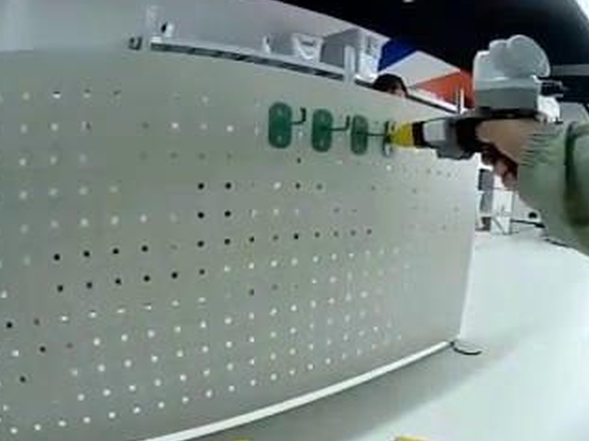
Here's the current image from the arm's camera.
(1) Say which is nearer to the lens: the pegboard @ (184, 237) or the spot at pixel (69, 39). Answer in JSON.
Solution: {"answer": "pegboard @ (184, 237)"}
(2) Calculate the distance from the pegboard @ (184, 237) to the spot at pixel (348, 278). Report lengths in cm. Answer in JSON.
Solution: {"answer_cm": 20.2}
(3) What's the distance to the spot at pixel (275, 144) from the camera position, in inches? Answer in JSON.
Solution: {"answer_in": 14.5}
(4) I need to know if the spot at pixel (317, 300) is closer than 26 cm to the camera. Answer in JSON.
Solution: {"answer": false}
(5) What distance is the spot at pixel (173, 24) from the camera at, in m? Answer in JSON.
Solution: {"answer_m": 2.602}
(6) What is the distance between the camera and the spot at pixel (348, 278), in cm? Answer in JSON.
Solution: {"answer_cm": 44.7}
